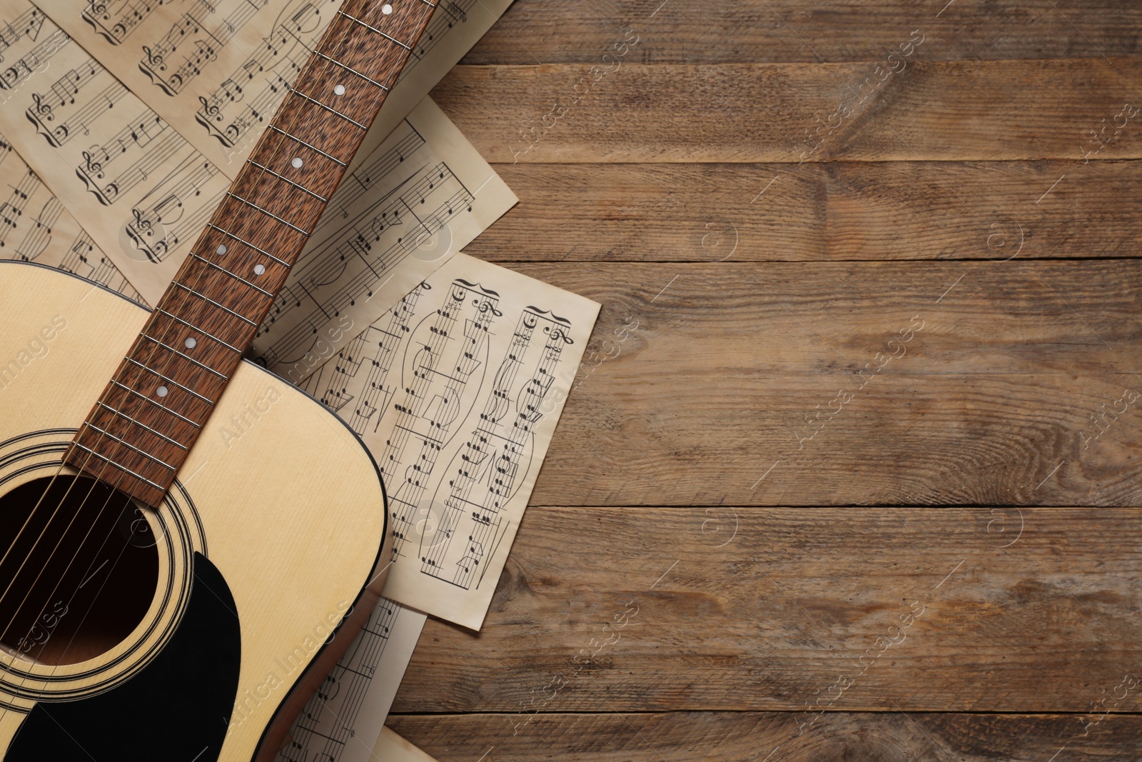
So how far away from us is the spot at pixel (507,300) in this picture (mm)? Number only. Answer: 572
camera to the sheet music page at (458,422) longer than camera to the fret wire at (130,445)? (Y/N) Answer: Y
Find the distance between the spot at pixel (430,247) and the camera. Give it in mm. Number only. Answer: 571
